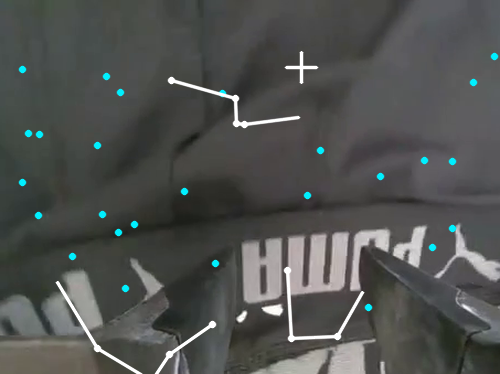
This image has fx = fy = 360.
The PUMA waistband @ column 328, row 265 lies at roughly 6in from the camera.
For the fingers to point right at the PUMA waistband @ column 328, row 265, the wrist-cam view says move down.
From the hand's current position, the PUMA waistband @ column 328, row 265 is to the right.
